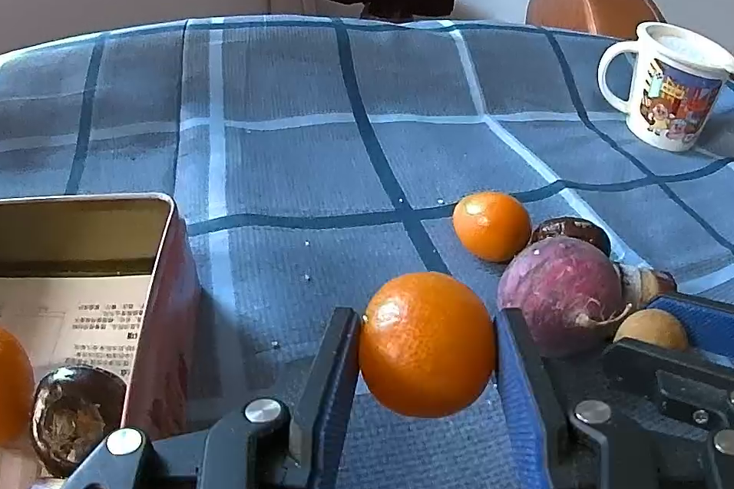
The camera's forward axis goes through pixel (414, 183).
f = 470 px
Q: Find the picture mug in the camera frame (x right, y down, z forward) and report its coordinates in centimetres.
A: 21.6, -10.5, 34.4
